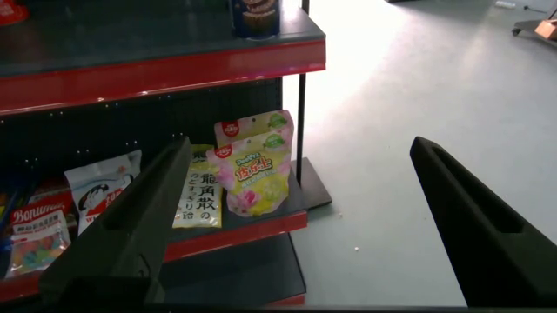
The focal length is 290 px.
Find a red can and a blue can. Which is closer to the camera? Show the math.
Red can: at (14, 16), depth ~ 42.7 cm
Blue can: at (256, 13), depth ~ 34.6 cm
Comparison: 34.6 < 42.7
Answer: blue can
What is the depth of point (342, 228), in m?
1.297
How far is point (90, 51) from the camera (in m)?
0.352
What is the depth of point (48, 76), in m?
0.319
